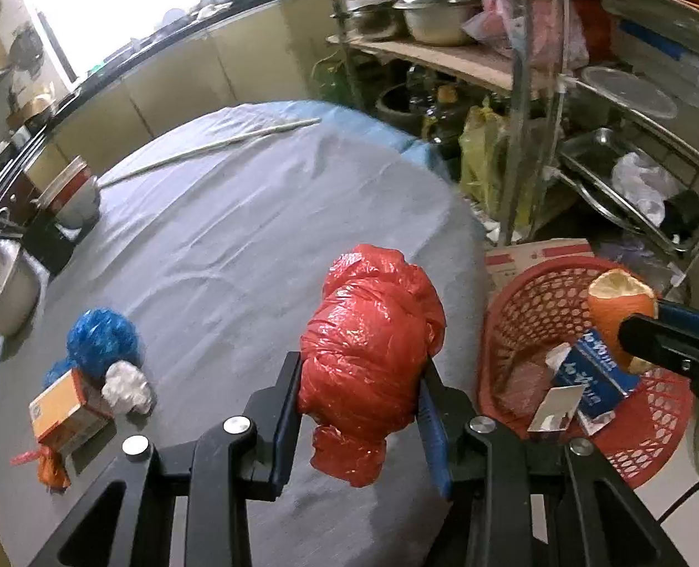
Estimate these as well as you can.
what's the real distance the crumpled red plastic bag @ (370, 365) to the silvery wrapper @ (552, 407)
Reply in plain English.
Straight-line distance, the crumpled red plastic bag @ (370, 365) to the silvery wrapper @ (552, 407): 29.0 cm.
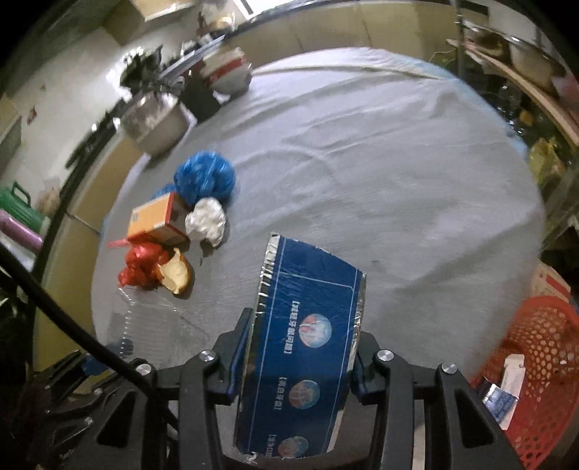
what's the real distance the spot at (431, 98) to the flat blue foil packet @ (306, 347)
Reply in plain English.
Straight-line distance, the spot at (431, 98) to the flat blue foil packet @ (306, 347): 32.4 cm.
